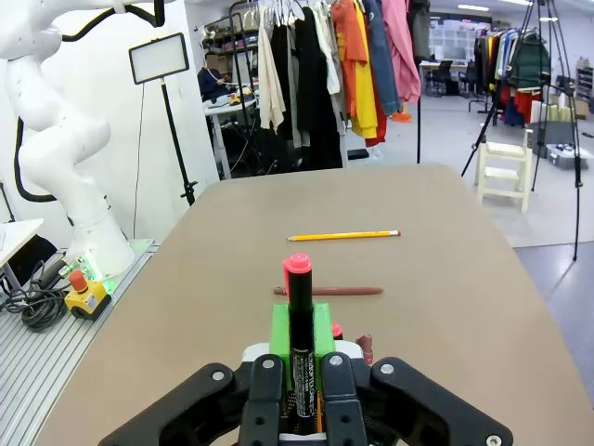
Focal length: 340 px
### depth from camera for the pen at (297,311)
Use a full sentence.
In this image, the depth of the pen at (297,311) is roughly 12.3 cm.

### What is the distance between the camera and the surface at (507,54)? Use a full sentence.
The z-distance from the camera to the surface at (507,54) is 330.4 cm.

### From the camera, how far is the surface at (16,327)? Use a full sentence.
The surface at (16,327) appears at a camera distance of 62.1 cm.

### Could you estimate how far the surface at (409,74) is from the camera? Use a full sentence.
The image puts the surface at (409,74) at a depth of 159.3 cm.

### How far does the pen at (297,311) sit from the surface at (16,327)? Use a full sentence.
The straight-line distance between the surface at (16,327) and the pen at (297,311) is 89.9 cm.

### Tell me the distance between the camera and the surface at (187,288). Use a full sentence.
As far as I can tell, the surface at (187,288) is 48.0 cm from the camera.

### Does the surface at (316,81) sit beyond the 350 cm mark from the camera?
no

